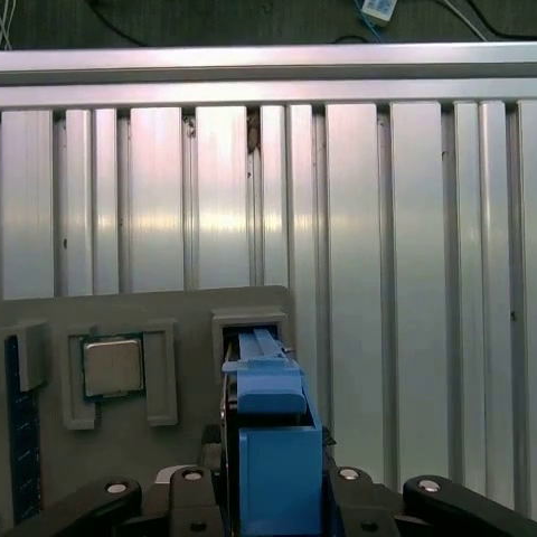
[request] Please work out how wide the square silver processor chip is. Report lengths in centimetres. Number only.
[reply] 3.2
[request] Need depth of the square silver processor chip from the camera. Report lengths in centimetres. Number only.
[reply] 25.2
